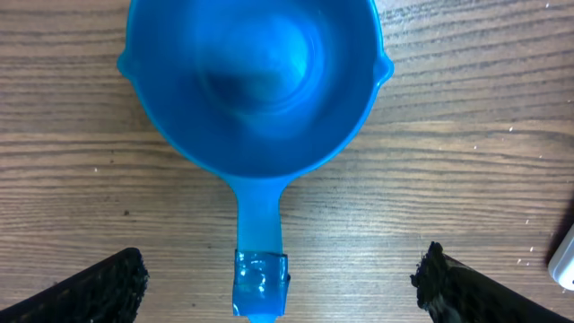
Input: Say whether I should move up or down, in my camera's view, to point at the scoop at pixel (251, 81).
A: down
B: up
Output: B
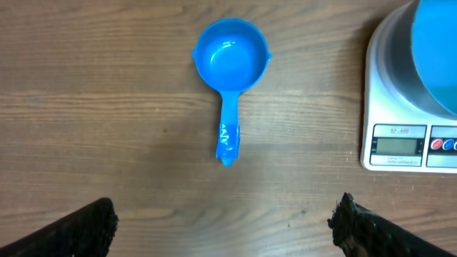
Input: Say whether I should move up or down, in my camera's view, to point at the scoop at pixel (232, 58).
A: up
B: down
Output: A
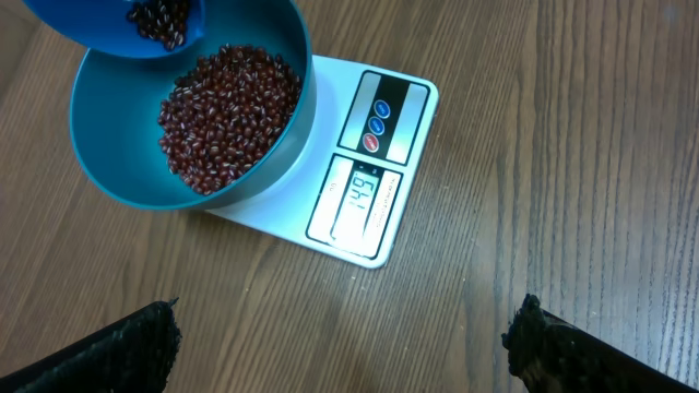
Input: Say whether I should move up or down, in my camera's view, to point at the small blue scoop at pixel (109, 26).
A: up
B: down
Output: A
